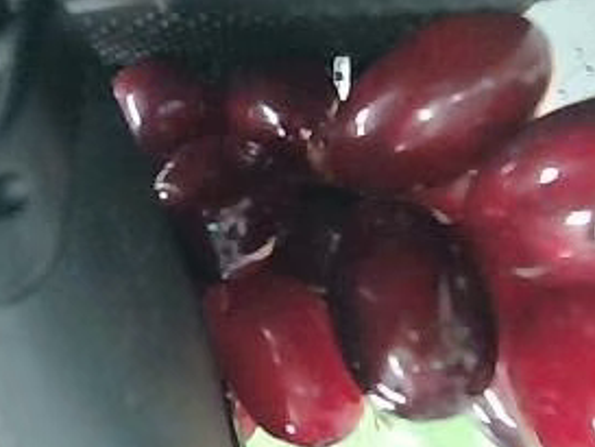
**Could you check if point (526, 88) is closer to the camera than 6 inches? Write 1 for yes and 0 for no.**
1

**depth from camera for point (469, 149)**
3.5 inches

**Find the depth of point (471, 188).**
3.6 inches

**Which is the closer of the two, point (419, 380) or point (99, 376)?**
point (99, 376)

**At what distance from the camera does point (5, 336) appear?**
2.1 inches

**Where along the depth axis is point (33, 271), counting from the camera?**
2.1 inches

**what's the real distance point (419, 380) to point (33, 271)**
2.0 inches

